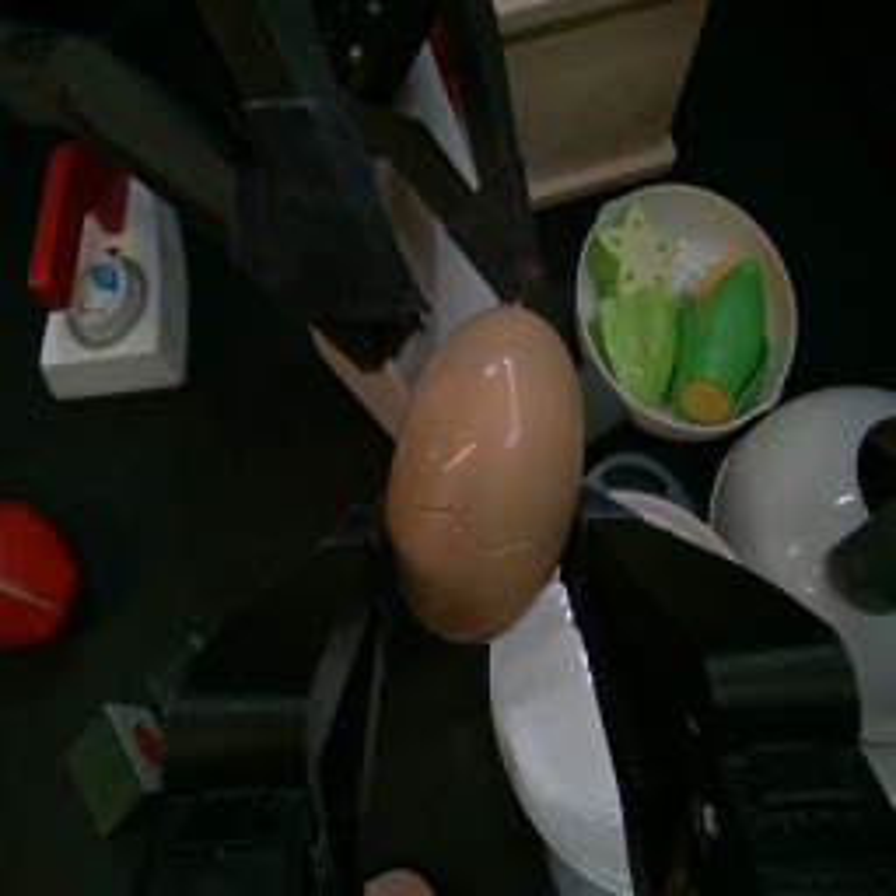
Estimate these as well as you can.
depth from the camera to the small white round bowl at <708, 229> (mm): 308
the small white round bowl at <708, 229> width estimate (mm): 110
